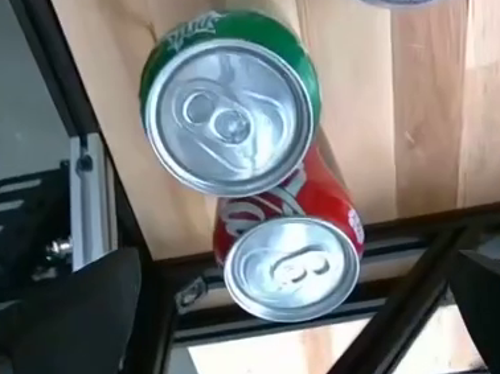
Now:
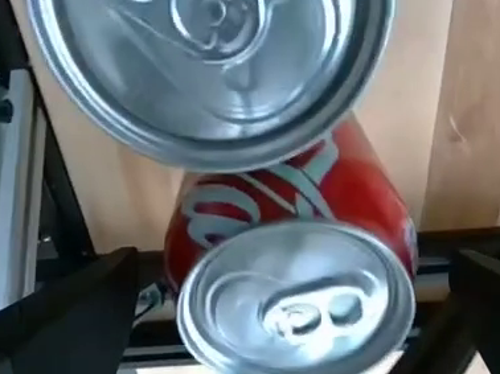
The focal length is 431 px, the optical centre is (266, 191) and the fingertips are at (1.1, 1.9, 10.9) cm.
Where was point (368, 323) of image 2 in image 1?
[334, 272]
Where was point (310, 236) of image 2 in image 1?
[293, 225]
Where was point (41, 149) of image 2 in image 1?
[113, 190]
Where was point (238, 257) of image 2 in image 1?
[256, 240]
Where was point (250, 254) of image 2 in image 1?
[262, 238]
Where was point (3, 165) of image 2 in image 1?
[91, 206]
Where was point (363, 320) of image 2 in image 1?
[330, 270]
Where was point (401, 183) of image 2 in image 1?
[376, 183]
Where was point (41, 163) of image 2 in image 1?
[114, 200]
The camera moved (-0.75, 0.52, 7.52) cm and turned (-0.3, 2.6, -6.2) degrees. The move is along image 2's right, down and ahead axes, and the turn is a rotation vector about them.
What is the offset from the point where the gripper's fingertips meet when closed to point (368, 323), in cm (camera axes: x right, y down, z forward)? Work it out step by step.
Match in image 1: (334, 272)
Lens distortion: small
Corrected for the turn = (334, 272) rotated by (0.3, -2.6, 6.2) degrees = (305, 275)
Disparity in x = 305 - 368 = -63 px
Pixels from centre = 305 - 266 = 39 px
Depth = (focal length * move right - pixels from centre * move ahead) / disparity = (431 * (-0.75) - 39 * 7.52) / (-63) = (-323.25 - 293.28) / (-63) = -616.53 / (-63) = 9.8 cm
Right of the camera = (x - centre x) * depth / focal length = (368 - 266) * 9.8 / 431 = 2.3 cm
Down from the camera = (y - centre y) * depth / focal length = (323 - 191) * 9.8 / 431 = 3.0 cm
From the fingertips = (right, down, depth) - fingertips = (2.3, 3.0, 9.8) - (1.1, 1.9, 10.9) = (1.2, 1.1, -1.1) cm
Between the fingers? yes
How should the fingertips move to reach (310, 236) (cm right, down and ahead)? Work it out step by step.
Match in image 1: (293, 225)
Lens distortion: small
Corrected for the turn = (293, 225) rotated by (0.3, -2.6, 6.2) degrees = (270, 224)
Disparity in x = 270 - 310 = -40 px
Pixels from centre = 270 - 266 = 4 px
Depth = (focal length * move right - pixels from centre * move ahead) / disparity = (431 * (-0.75) - 4 * 7.52) / (-40) = (-323.25 - 30.08) / (-40) = -353.33 / (-40) = 8.8 cm
Right of the camera = (x - centre x) * depth / focal length = (310 - 266) * 8.8 / 431 = 0.9 cm
Down from the camera = (y - centre y) * depth / focal length = (236 - 191) * 8.8 / 431 = 0.9 cm
From the fingertips = (right, down, depth) - fingertips = (0.9, 0.9, 8.8) - (1.1, 1.9, 10.9) = (-0.2, -1.0, -2.1) cm
Between the fingers? maybe
